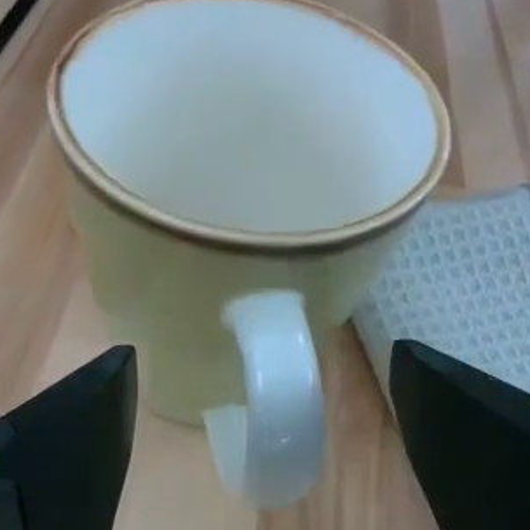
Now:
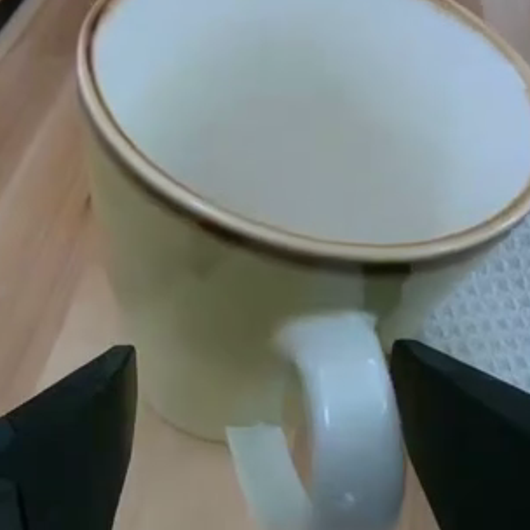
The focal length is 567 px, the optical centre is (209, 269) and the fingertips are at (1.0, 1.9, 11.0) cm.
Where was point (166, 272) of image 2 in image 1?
[135, 274]
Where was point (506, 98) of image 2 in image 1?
[405, 99]
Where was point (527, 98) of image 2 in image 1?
[426, 97]
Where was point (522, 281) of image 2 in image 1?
[472, 268]
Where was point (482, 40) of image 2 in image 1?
[385, 54]
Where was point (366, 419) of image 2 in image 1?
[295, 382]
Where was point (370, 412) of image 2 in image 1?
[298, 376]
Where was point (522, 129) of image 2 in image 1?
[420, 124]
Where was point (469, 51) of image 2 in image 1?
[375, 64]
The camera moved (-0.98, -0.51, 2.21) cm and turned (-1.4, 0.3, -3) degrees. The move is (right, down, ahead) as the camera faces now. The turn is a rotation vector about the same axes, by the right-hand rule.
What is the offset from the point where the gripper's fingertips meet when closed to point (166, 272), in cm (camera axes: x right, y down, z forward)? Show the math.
Match in image 1: (135, 274)
Lens distortion: small
With the camera's turn undone = (135, 274) rotated by (1.4, -0.3, 3) degrees = (132, 256)
Parallax in x = 132 - 166 = -34 px
Pixels from centre = 132 - 209 = -77 px
Depth = (focal length × move right - pixels from centre × move ahead) / parallax = (567 × (-0.98) - (-77) × 2.21) / (-34) = (-555.66 - (-170.17)) / (-34) = -385.49 / (-34) = 11.3 cm
Right of the camera = (x - centre x) × depth / focal length = (166 - 209) × 11.3 / 567 = -0.9 cm
Down from the camera = (y - centre y) × depth / focal length = (272 - 269) × 11.3 / 567 = 0.1 cm
From the fingertips = (right, down, depth) - fingertips = (-0.9, 0.1, 11.3) - (1.0, 1.9, 11.0) = (-1.9, -1.8, 0.3) cm
If I closed now, would that point be between the fingertips? maybe
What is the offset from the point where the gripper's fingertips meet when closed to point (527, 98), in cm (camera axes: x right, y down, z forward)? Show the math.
Match in image 1: (426, 97)
Lens distortion: small
With the camera's turn undone = (426, 97) rotated by (1.4, -0.3, 3) degrees = (433, 94)
Parallax in x = 433 - 527 = -94 px
Pixels from centre = 433 - 209 = 224 px
Depth = (focal length × move right - pixels from centre × move ahead) / parallax = (567 × (-0.98) - 224 × 2.21) / (-94) = (-555.66 - 495.04) / (-94) = -1050.7 / (-94) = 11.2 cm
Right of the camera = (x - centre x) × depth / focal length = (527 - 209) × 11.2 / 567 = 6.3 cm
Down from the camera = (y - centre y) × depth / focal length = (98 - 269) × 11.2 / 567 = -3.4 cm
From the fingertips = (right, down, depth) - fingertips = (6.3, -3.4, 11.2) - (1.0, 1.9, 11.0) = (5.3, -5.3, 0.2) cm
If I closed now, would that point be between the fingertips? no
